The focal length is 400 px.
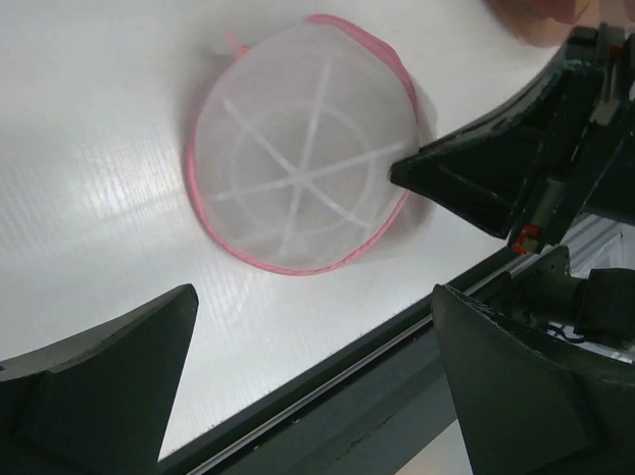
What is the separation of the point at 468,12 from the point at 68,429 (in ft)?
1.561

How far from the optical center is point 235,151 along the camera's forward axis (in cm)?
24.4

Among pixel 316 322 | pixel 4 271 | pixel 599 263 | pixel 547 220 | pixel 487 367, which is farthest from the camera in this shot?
pixel 599 263

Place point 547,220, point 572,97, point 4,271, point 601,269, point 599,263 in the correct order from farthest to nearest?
point 599,263 > point 601,269 > point 4,271 > point 547,220 > point 572,97

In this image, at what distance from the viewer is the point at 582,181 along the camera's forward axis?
7.00 inches

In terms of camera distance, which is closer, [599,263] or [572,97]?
[572,97]

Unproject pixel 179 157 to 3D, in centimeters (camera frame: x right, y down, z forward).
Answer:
(-9.2, -5.3, 26.7)

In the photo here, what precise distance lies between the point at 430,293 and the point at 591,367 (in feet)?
1.192

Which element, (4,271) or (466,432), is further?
(4,271)

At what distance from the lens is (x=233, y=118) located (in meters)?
0.240

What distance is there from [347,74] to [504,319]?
171 mm

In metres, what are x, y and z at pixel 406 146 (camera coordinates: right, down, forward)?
(0.055, -0.057, 0.249)

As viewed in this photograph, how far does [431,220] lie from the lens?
414mm

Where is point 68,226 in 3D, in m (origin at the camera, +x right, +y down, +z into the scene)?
(-0.147, -0.006, 0.235)

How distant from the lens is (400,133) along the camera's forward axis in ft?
0.798

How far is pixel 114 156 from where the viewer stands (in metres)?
0.245

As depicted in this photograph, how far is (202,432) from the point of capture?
0.970ft

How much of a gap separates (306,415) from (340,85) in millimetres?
271

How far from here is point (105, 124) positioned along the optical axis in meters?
0.241

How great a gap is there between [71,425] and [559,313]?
0.528 m

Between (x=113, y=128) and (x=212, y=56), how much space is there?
8.3 cm

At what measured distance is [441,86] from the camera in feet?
1.316

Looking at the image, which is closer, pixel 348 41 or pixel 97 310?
pixel 348 41
